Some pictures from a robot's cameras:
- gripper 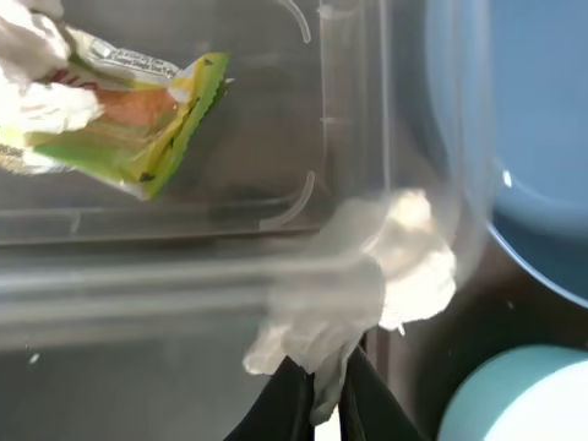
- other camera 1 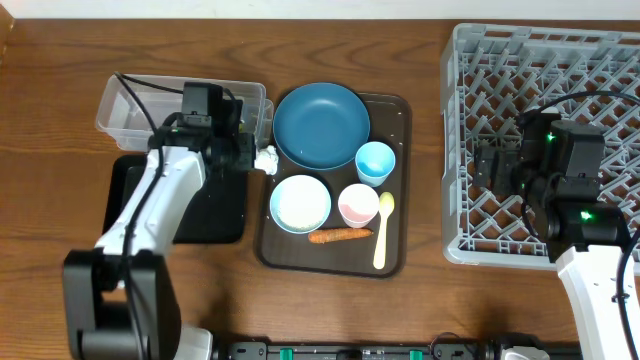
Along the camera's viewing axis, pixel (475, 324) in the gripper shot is 18.4 centimetres out.
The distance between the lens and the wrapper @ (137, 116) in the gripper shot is 13.2 centimetres.
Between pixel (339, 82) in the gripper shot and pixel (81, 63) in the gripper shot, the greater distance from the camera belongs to pixel (339, 82) in the gripper shot.
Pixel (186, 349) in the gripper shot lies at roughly 17.2 centimetres from the camera.
